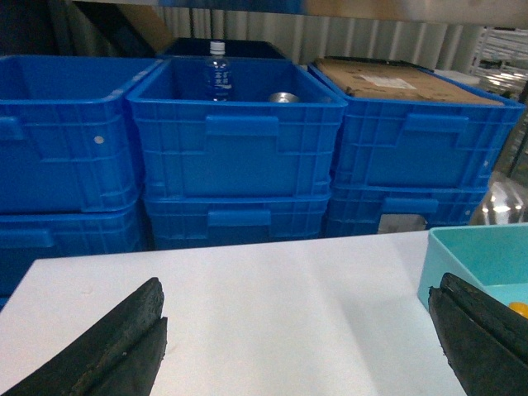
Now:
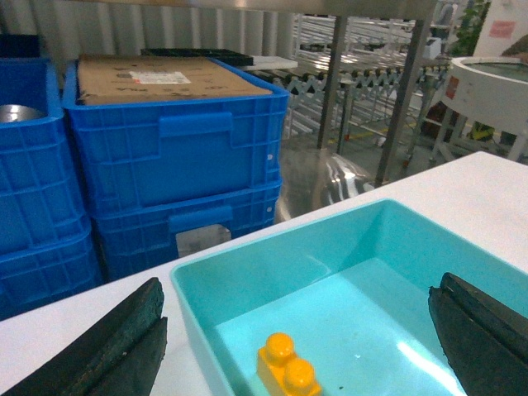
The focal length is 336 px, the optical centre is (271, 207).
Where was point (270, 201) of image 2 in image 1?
[471, 204]
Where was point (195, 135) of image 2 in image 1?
[429, 132]
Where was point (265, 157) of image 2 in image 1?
[482, 162]
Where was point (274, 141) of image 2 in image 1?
[495, 149]
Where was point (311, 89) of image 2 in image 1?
hidden
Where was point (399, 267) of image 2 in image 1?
out of view
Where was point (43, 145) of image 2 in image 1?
[331, 122]
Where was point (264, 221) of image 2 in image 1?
[459, 222]
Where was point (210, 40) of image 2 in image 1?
[383, 52]
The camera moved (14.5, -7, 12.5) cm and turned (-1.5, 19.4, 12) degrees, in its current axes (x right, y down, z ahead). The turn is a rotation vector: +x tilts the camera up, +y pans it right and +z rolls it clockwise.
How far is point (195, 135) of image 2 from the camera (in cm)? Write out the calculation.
Same point in image 1: (429, 132)
Lens distortion: small
Without the rotation = (429, 132) rotated by (1.5, -19.4, -12) degrees = (289, 112)
Shift in x = 289 − 195 = 94 px
Pixels from centre = 289 − 271 = 18 px
Depth = (focal length × move right − pixels from centre × move ahead) / shift = (336 × 14.5 − 18 × 12.5) / 94 = (4872 − 225) / 94 = 4647 / 94 = 49.4 cm
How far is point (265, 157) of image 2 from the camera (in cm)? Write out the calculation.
Same point in image 1: (482, 162)
Lens distortion: small
Without the rotation = (482, 162) rotated by (1.5, -19.4, -12) degrees = (336, 133)
Shift in x = 336 − 265 = 71 px
Pixels from centre = 336 − 271 = 65 px
Depth = (focal length × move right − pixels from centre × move ahead) / shift = (336 × 14.5 − 65 × 12.5) / 71 = (4872 − 812.5) / 71 = 4059.5 / 71 = 57.2 cm
